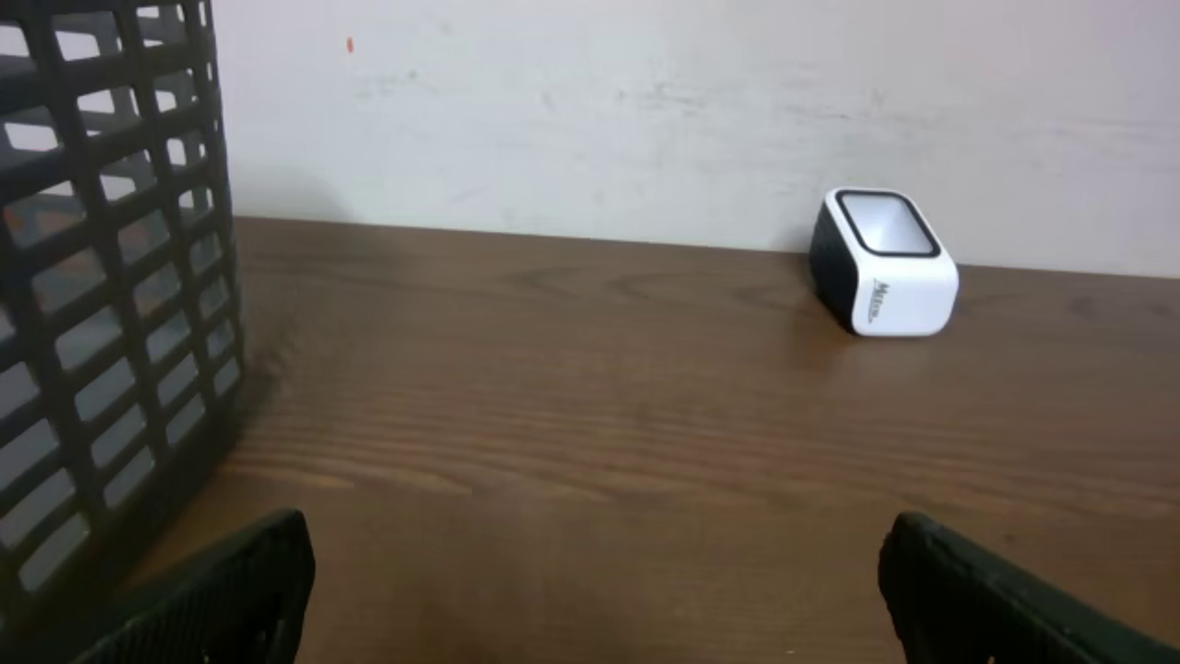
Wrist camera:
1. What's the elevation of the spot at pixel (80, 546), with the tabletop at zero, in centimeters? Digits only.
4.1
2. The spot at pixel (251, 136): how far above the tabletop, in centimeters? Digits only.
8.3
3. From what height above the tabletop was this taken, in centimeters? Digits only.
24.5
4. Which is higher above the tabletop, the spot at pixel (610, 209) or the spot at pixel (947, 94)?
spot at pixel (947, 94)
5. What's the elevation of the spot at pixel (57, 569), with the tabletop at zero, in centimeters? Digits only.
4.0
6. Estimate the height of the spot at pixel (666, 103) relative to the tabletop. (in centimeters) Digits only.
13.9
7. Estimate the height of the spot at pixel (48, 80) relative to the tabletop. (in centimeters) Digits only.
20.3
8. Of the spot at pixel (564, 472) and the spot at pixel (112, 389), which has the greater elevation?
spot at pixel (112, 389)
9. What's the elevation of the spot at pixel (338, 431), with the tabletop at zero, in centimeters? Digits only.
0.0
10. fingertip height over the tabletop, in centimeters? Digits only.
16.6
